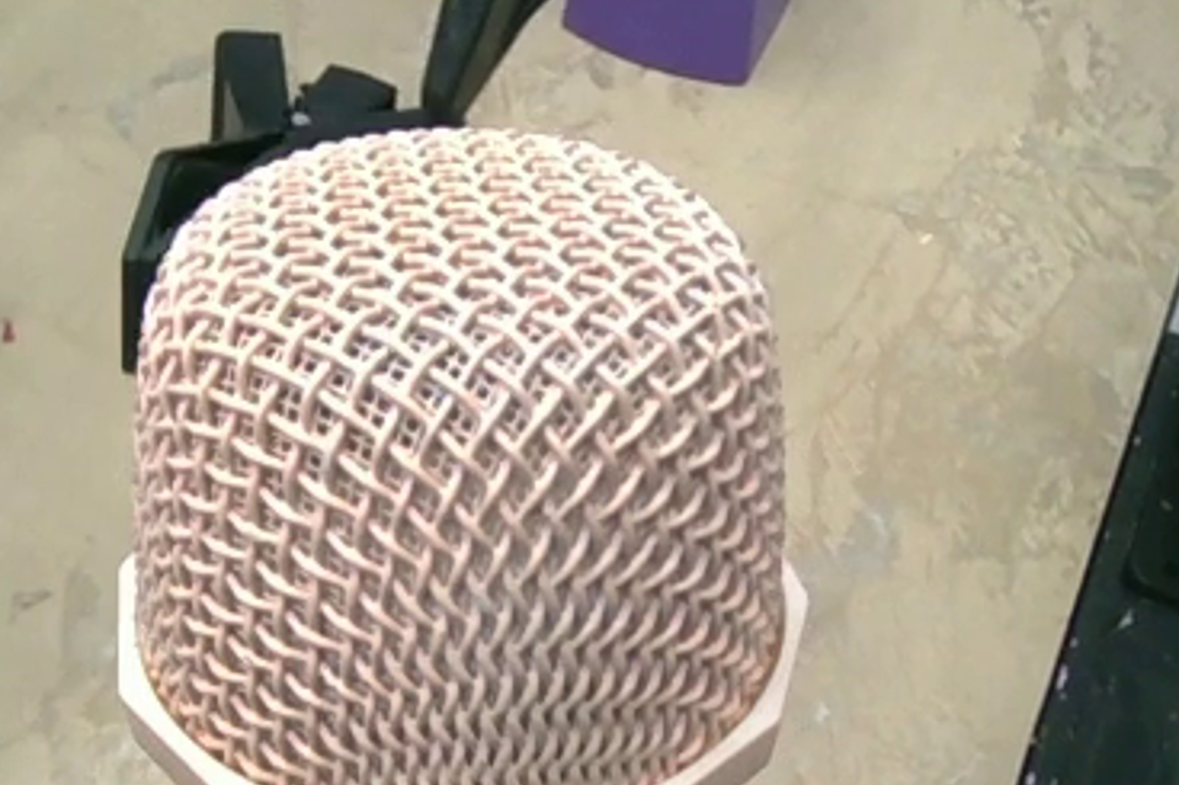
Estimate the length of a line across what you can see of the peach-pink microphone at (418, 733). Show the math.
Physical size ≈ 4.3 cm
Opposite edges: (137, 724), (771, 746)
Size in the image = √((771 − 137)² + (746 − 724)²) = 634 px
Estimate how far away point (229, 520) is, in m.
0.083
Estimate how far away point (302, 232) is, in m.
0.083
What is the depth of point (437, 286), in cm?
8.0
